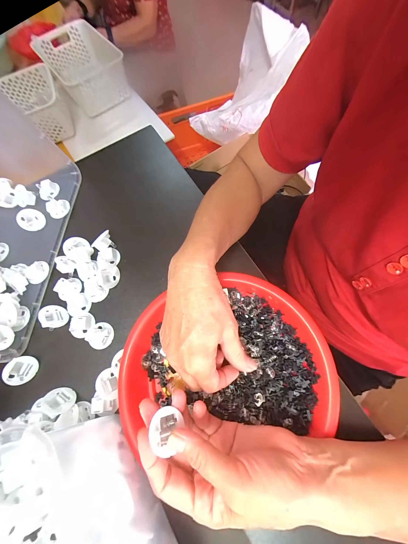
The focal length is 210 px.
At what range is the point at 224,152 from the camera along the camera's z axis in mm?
787

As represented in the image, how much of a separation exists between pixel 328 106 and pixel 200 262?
0.185 metres

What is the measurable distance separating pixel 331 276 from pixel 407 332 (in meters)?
0.098

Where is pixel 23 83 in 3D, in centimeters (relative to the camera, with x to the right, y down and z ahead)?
(-57.5, -60.2, 67.8)

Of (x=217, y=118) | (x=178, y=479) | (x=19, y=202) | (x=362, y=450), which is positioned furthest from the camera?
(x=217, y=118)

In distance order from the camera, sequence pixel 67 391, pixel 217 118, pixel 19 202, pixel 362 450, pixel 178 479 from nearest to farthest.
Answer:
pixel 178 479, pixel 362 450, pixel 67 391, pixel 19 202, pixel 217 118

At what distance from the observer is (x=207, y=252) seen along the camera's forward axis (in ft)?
0.680

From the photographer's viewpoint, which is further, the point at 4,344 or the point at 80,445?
the point at 4,344

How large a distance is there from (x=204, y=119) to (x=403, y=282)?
2.984 feet

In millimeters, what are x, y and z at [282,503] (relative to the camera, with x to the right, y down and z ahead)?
(53, 155, 142)

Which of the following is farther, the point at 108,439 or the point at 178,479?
the point at 108,439

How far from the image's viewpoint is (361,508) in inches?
6.18

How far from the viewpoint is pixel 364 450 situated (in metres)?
0.190

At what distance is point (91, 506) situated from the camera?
0.175 metres

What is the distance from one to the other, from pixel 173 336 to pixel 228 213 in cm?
15.3

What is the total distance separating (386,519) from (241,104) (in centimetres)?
102.9

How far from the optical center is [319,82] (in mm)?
189

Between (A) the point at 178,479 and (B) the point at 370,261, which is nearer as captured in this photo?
(A) the point at 178,479

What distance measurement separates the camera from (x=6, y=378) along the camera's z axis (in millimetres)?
249

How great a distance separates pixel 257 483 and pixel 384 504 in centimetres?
10.8

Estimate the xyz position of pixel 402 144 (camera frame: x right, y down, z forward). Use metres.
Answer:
(0.151, -0.098, 0.162)

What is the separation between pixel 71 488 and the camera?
0.585 feet

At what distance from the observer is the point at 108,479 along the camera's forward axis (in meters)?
0.186
